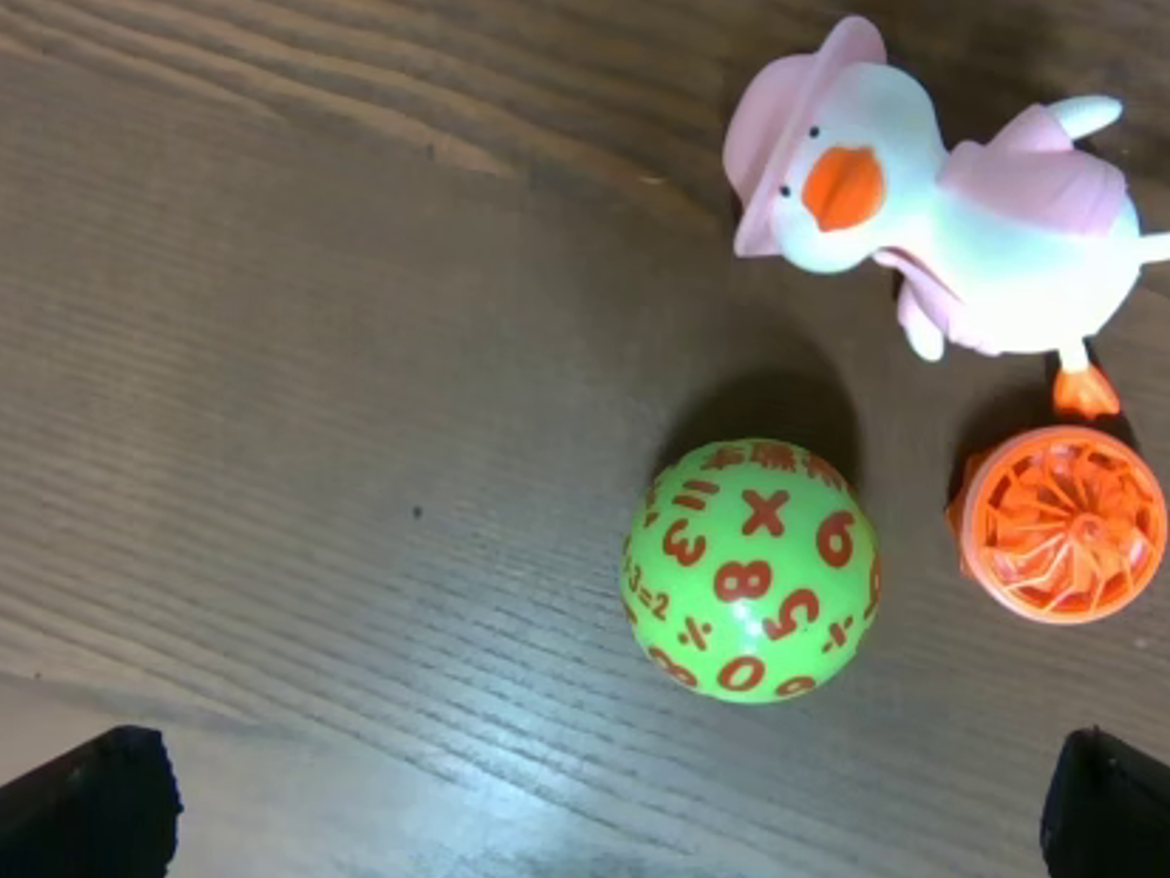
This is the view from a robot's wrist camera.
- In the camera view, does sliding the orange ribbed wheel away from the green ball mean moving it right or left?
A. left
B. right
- B
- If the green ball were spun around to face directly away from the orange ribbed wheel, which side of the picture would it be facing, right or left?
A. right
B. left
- B
